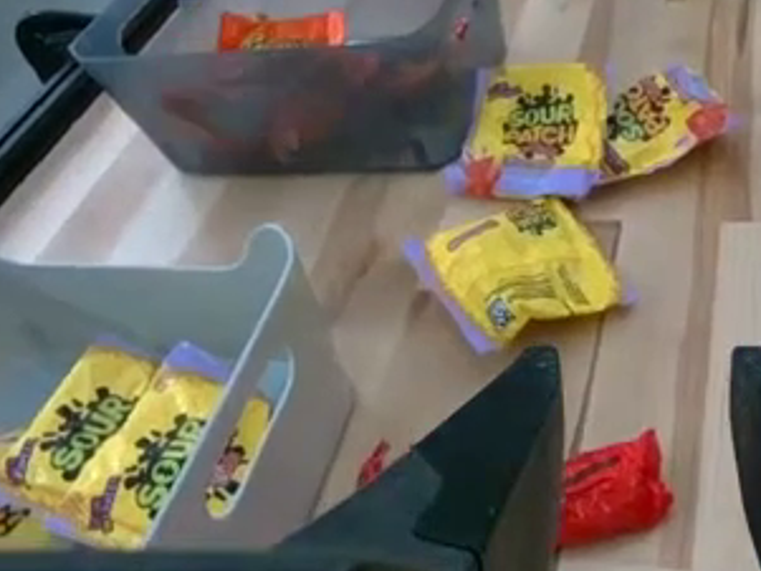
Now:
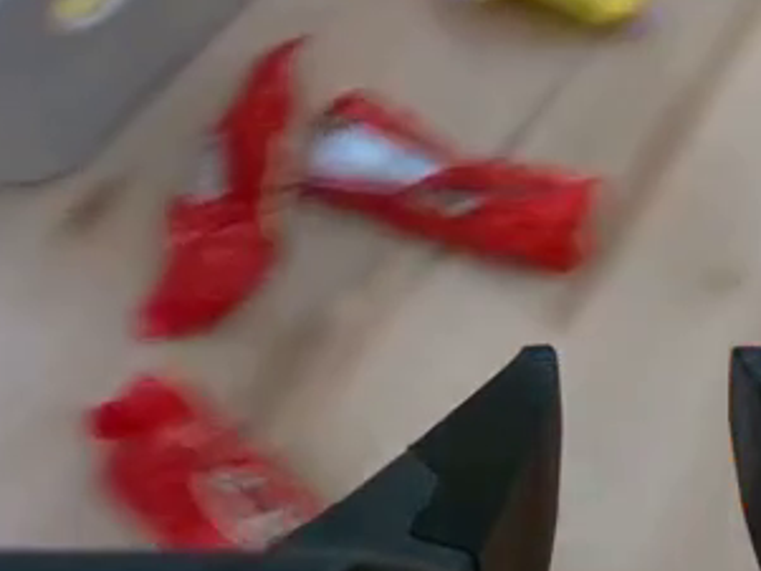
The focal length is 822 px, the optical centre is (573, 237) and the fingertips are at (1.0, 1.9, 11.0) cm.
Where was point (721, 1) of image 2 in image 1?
[679, 249]
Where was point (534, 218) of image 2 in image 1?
[615, 480]
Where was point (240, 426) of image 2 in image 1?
out of view
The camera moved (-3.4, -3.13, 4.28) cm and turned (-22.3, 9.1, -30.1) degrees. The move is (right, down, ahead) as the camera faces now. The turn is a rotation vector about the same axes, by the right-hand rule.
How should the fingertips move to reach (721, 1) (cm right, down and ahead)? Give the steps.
In image 1: (679, 249)
Lens distortion: small
With the camera's turn undone = (679, 249) rotated by (22.3, -9.1, 30.1) degrees = (620, -48)
Shift in x = 620 − 721 = -101 px
Pixels from centre = 620 − 573 = 47 px
Depth = (focal length × move right − pixels from centre × move ahead) / shift = (822 × (-3.4) − 47 × 4.28) / (-101) = (-2794.8 − 201.16) / (-101) = -2995.96 / (-101) = 29.7 cm
Right of the camera = (x − centre x) × depth / focal length = (721 − 573) × 29.7 / 822 = 5.3 cm
Down from the camera = (y − centre y) × depth / focal length = (1 − 237) × 29.7 / 822 = -8.5 cm
From the fingertips = (right, down, depth) − fingertips = (5.3, -8.5, 29.7) − (1.0, 1.9, 11.0) = (4.3, -10.4, 18.7) cm
Between the fingers? no
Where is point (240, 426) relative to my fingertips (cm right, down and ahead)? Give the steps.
In image 1: out of view, so can't triangulate
Depth ≈ 21.0 cm
Right of the camera = (x − centre x) × depth / focal length = (240 − 573) × 21.0 / 822 = -8.5 cm
Down from the camera = (y − centre y) × depth / focal length = (426 − 237) × 21.0 / 822 = 4.8 cm
From the fingertips = (right, down, depth) − fingertips = (-8.5, 4.8, 21.0) − (1.0, 1.9, 11.0) = (-9.5, 2.9, 10.0) cm
Between the fingers? no
